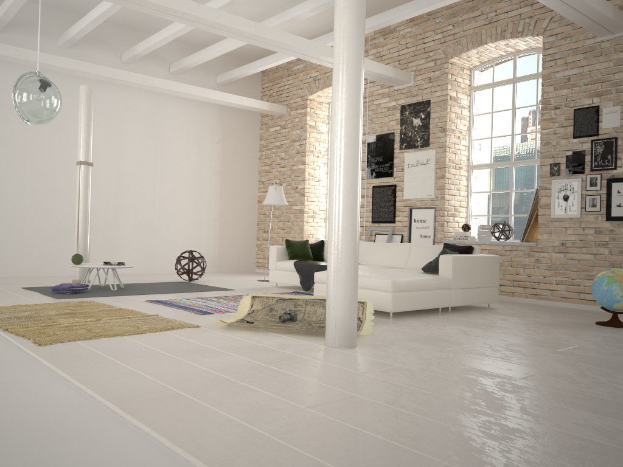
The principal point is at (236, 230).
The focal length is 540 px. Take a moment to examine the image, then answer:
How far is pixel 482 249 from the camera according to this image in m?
8.16

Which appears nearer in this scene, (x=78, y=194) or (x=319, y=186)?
(x=78, y=194)

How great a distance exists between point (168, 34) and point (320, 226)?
16.4 feet

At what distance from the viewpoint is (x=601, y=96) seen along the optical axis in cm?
693

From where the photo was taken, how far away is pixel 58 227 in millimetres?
9768

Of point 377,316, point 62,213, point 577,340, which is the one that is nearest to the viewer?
point 577,340

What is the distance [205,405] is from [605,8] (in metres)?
6.61

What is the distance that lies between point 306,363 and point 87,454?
71.2 inches

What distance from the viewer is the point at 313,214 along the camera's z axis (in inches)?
450

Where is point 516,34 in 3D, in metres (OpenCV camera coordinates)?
(4.03, -2.82, 7.81)

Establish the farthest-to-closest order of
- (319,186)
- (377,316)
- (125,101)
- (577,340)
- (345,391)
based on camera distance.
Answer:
(319,186) → (125,101) → (377,316) → (577,340) → (345,391)

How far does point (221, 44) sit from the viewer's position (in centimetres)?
960

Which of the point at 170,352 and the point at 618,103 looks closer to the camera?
the point at 170,352

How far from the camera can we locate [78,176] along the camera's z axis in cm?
850

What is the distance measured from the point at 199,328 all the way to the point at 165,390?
189 centimetres

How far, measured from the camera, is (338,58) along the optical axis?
4.13 meters

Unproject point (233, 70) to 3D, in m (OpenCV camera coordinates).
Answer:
(-0.06, -3.31, 11.24)

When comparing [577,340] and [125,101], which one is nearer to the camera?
[577,340]

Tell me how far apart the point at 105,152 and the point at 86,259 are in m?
2.62

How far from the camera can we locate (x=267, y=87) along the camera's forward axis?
40.5 ft

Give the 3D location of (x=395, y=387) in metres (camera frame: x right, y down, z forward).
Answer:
(0.89, 0.89, 3.06)

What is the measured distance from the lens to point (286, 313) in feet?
17.4

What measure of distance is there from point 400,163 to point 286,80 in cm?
368
